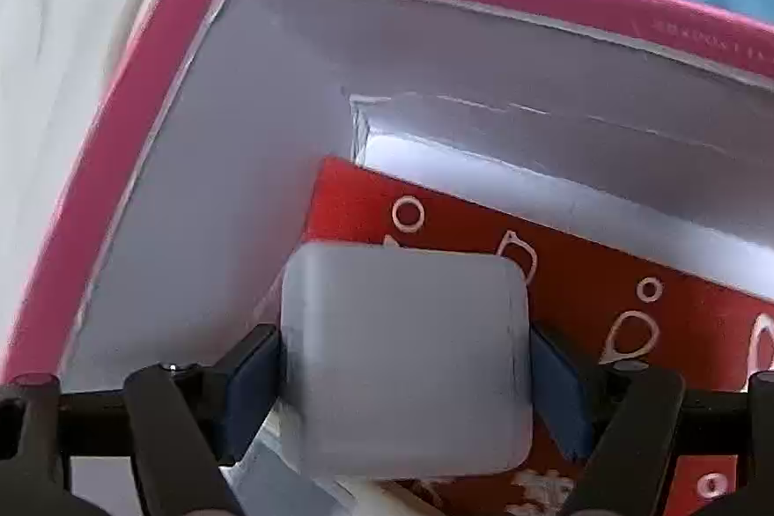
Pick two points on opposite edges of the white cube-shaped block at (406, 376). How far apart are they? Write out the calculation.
Physical size ≈ 4.6 cm
Edge pixels: (406, 249), (406, 477)
Apparent size = 477 - 249 = 228 px
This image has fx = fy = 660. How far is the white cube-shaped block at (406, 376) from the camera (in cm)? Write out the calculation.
Depth = focal length × physical size / apparent size = 660 × 4.6 / 228 = 13.3 cm
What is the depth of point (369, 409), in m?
0.121
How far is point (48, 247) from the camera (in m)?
0.130
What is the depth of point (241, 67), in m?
0.165
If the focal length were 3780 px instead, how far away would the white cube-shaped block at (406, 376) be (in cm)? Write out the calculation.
Depth = focal length × physical size / apparent size = 3780 × 4.6 / 228 = 76.3 cm
